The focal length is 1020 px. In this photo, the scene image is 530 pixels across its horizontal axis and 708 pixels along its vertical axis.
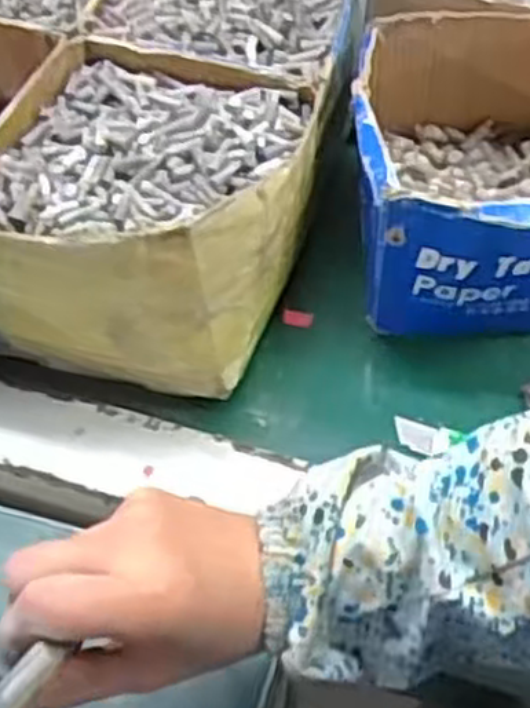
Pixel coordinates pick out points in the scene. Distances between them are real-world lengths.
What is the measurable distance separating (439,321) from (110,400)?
18.1 centimetres

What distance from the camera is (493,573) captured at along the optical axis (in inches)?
14.50

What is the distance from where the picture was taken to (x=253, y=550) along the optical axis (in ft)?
1.32

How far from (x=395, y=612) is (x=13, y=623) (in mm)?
135

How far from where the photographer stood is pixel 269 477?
525 mm

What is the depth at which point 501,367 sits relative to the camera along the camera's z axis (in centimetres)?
56.3

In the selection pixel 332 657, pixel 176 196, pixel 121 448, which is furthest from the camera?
pixel 121 448

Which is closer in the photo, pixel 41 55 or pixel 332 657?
pixel 332 657

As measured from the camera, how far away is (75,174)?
0.50 m

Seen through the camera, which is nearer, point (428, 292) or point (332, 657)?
point (332, 657)

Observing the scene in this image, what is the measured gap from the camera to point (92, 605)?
0.36 meters

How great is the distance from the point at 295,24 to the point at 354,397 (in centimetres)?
20.6

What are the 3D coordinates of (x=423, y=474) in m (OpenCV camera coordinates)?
(0.060, 0.045, 0.390)

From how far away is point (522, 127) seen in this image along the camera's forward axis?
607mm

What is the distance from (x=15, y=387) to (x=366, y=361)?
18.7 cm

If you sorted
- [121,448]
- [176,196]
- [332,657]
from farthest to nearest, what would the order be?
[121,448], [176,196], [332,657]

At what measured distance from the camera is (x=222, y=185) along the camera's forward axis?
490 mm

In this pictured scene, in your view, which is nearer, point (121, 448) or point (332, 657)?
point (332, 657)

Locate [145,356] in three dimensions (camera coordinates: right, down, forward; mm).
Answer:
(-59, 0, 521)

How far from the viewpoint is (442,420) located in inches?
21.43

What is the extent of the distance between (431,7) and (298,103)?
0.381 ft

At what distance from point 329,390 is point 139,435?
0.10m

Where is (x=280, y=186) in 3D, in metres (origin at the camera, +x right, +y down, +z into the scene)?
(0.007, -0.080, 0.485)
